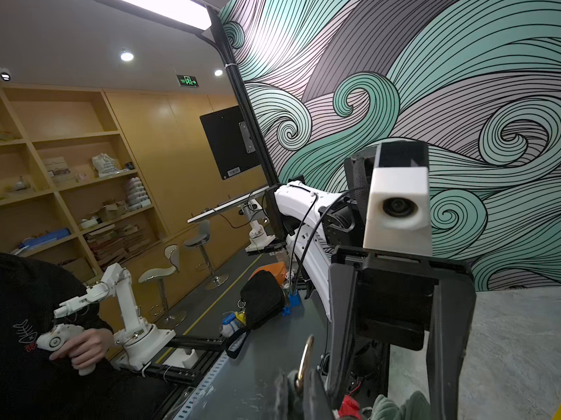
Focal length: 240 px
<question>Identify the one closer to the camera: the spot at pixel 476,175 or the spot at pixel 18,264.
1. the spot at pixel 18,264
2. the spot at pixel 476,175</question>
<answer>2</answer>
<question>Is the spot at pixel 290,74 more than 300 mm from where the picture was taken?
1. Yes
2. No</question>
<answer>1</answer>
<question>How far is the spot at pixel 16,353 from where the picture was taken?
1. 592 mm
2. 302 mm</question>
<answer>1</answer>
